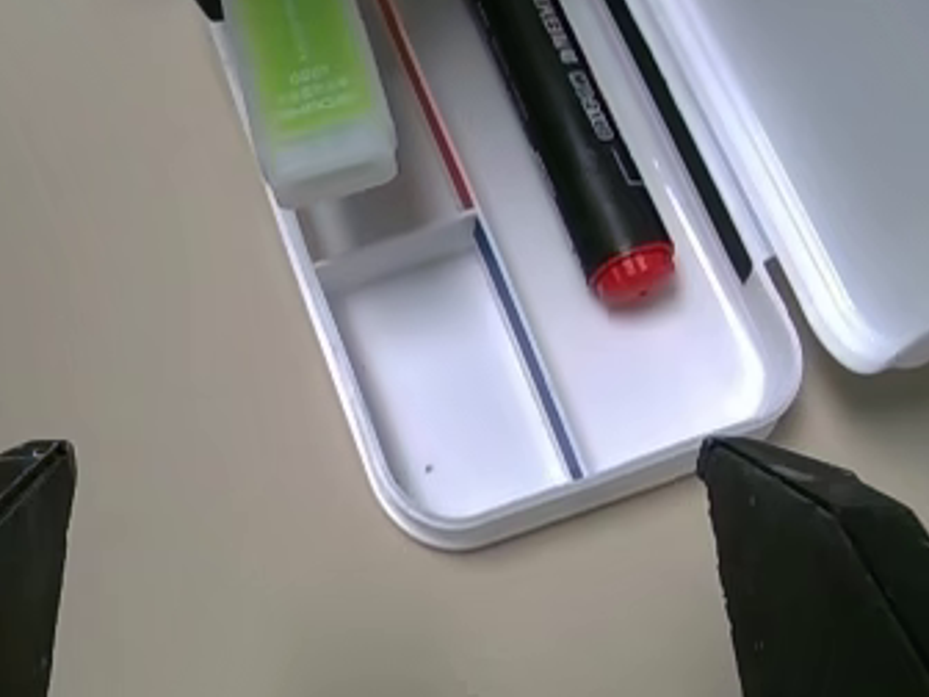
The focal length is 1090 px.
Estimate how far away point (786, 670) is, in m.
0.100
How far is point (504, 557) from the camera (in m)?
0.218
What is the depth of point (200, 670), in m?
0.217
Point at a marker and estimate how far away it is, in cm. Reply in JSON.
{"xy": [626, 250], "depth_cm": 21.8}
